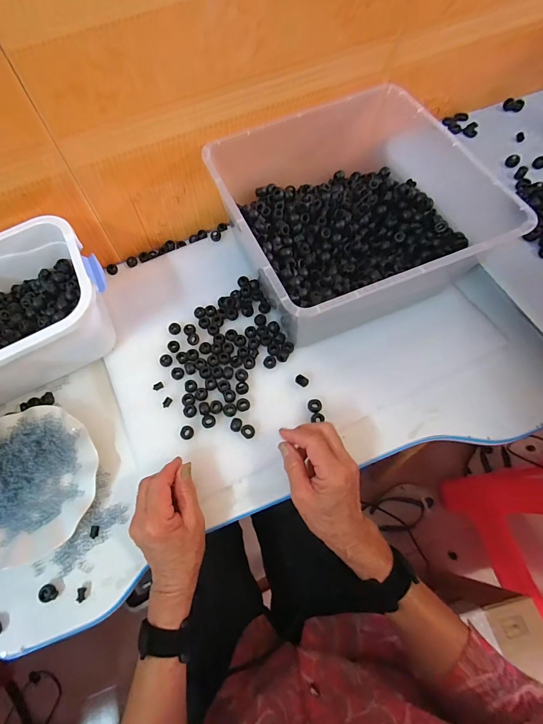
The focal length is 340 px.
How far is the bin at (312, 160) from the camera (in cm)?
46.4
